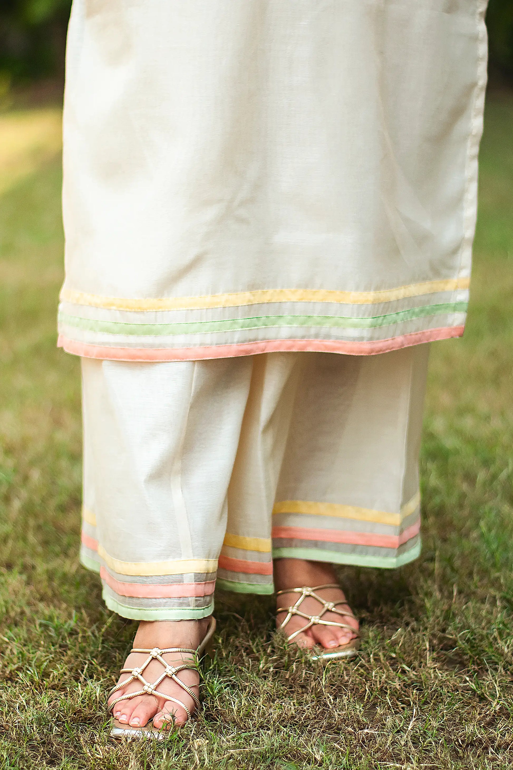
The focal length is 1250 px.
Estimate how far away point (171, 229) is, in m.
1.304
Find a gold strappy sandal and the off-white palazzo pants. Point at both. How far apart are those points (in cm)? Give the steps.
Gold strappy sandal: pixel (152, 687), depth ≈ 136.9 cm
Off-white palazzo pants: pixel (245, 471), depth ≈ 143.2 cm
Offset across the image ≈ 25.3 cm
Depth offset = 143.2 - 136.9 = 6.3 cm
Total distance = √(offset across the image² + depth offset²) = √(25.3² + 6.3²) = 26.1 cm
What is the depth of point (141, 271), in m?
1.315
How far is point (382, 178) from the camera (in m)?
1.352
